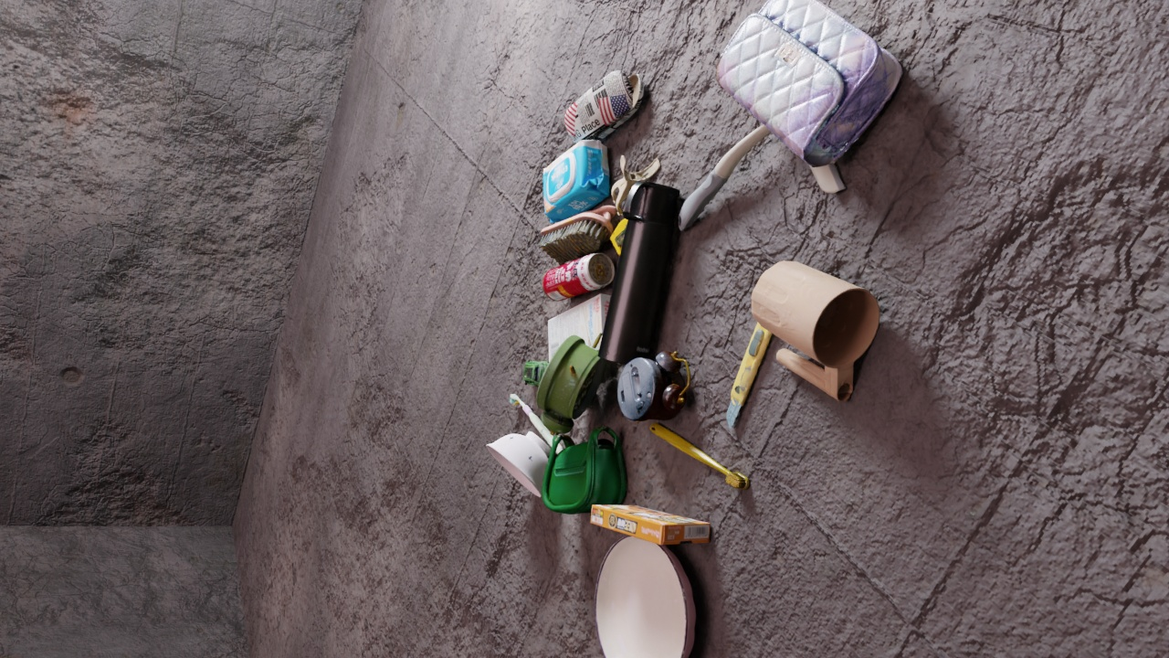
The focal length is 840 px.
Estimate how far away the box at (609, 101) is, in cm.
126.9
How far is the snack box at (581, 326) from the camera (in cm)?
128.3
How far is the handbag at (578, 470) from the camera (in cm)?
119.5
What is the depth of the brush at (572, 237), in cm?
129.1
